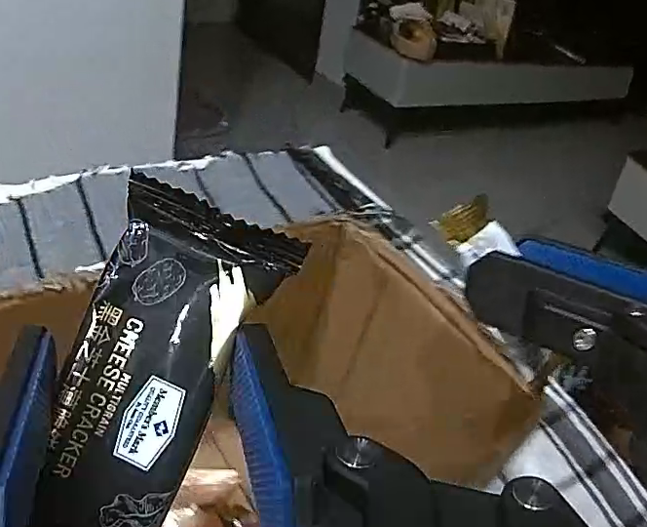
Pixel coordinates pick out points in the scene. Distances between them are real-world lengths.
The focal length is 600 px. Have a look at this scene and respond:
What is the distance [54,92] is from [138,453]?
1.313 m

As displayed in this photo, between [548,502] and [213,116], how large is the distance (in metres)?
1.827

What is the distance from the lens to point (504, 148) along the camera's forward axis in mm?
2674

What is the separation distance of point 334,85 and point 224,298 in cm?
273.0

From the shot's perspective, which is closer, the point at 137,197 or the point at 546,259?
the point at 137,197

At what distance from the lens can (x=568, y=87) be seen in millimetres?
2873

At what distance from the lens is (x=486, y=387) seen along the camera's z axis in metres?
0.259

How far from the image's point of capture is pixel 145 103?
1.365 metres

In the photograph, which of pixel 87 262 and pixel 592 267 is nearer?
pixel 592 267

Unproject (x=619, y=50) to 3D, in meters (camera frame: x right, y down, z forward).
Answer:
(1.885, -1.164, 3.179)

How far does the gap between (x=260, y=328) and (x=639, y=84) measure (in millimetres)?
3980

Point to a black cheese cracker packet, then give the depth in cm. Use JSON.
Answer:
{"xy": [151, 405], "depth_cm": 11.2}

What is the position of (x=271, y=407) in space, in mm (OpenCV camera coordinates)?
(-8, 23, 96)

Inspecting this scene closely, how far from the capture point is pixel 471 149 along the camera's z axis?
2.579m

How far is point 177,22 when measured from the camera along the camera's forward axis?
4.200 ft

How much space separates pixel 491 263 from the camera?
148mm

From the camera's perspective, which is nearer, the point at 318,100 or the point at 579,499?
the point at 579,499

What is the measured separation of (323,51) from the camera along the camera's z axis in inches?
107.48

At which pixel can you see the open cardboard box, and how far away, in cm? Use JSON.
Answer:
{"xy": [424, 366], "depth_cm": 29.2}
